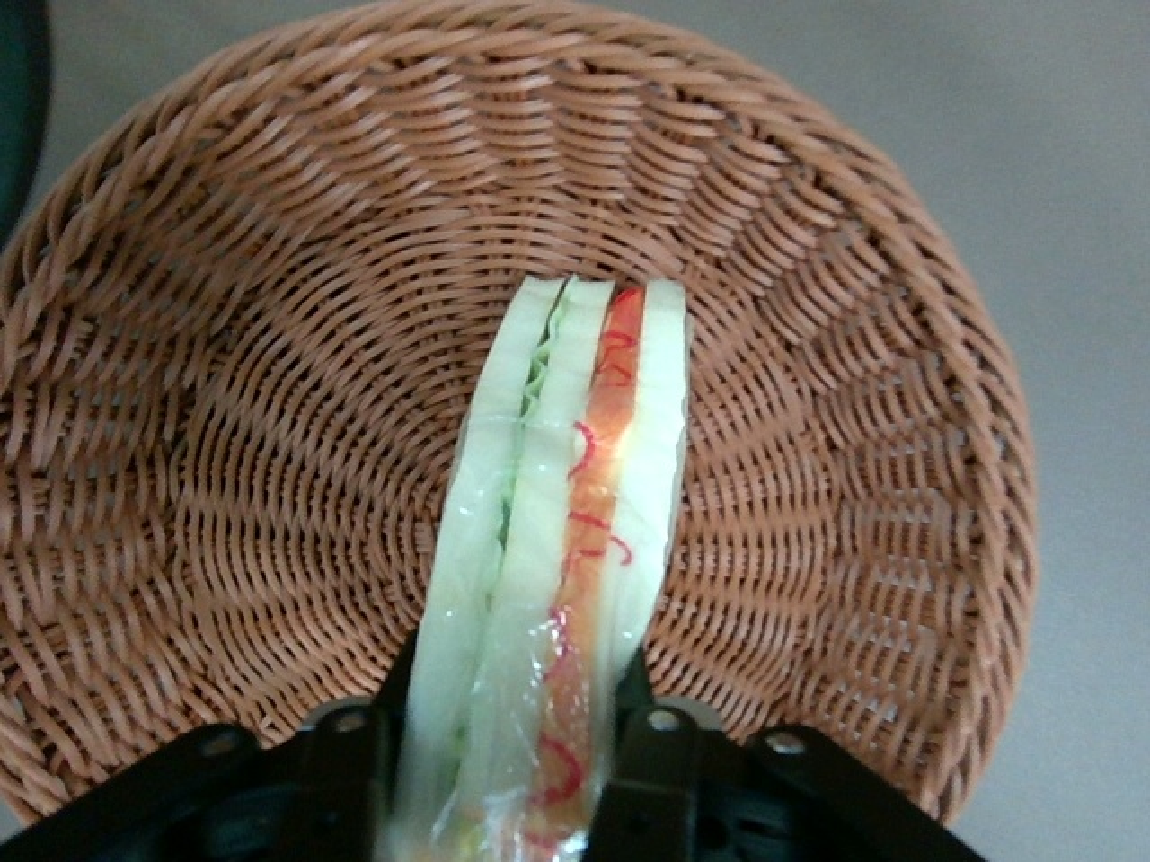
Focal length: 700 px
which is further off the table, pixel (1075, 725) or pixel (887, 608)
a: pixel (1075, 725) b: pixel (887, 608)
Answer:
b: pixel (887, 608)
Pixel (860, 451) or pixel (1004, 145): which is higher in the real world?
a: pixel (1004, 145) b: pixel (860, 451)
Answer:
b: pixel (860, 451)
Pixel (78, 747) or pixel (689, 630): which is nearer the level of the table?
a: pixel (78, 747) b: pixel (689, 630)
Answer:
b: pixel (689, 630)
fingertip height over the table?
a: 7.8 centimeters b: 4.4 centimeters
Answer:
a: 7.8 centimeters
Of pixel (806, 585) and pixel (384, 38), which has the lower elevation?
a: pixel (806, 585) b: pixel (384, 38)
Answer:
a: pixel (806, 585)
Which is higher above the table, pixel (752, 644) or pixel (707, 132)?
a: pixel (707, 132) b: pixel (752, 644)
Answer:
a: pixel (707, 132)
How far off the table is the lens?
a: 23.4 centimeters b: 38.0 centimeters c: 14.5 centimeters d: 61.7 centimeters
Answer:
a: 23.4 centimeters
